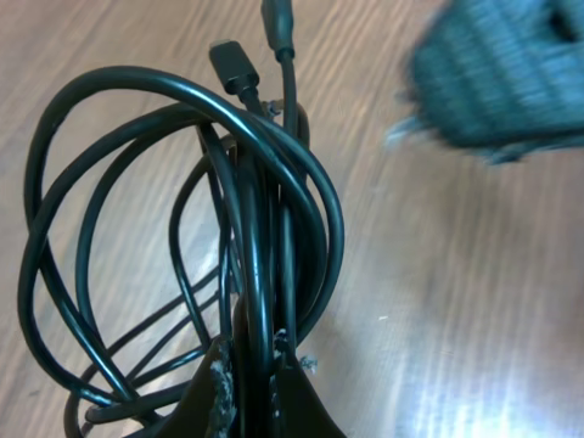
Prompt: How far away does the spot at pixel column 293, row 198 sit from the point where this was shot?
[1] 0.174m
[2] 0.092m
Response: 2

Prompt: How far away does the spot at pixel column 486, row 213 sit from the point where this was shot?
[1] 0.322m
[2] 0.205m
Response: 1

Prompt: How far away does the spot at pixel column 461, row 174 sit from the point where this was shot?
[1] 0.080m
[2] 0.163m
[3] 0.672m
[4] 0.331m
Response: 4

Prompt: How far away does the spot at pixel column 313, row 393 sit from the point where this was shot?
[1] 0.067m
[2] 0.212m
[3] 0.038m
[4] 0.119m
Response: 1

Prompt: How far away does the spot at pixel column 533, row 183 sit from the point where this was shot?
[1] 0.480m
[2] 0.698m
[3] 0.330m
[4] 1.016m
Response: 3

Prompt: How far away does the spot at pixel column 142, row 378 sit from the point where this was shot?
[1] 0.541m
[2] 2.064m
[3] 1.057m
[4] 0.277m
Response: 4

